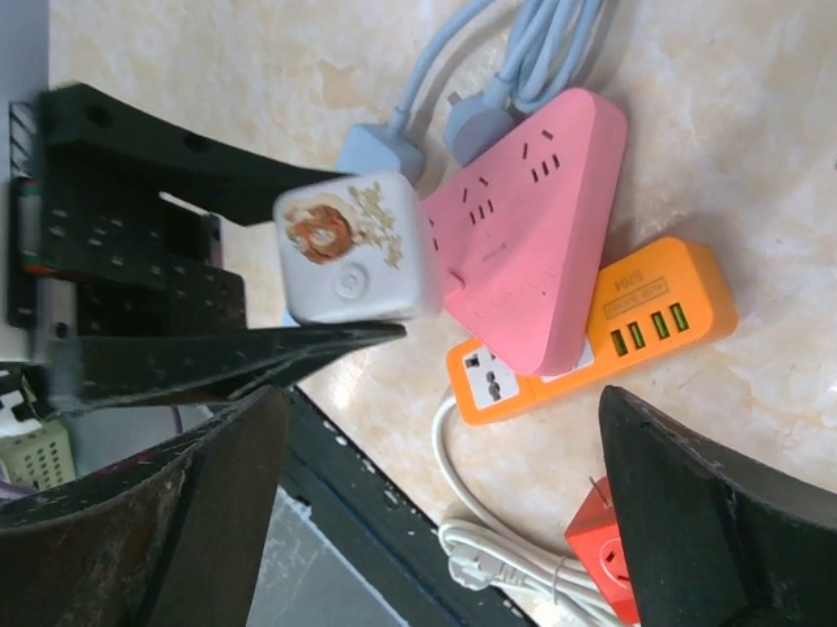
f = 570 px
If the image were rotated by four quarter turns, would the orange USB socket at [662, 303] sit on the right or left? right
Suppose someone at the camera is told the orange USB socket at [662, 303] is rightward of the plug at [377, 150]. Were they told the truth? yes
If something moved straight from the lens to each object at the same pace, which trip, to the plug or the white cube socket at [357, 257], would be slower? the plug
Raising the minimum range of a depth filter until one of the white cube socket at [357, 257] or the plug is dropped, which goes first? the white cube socket
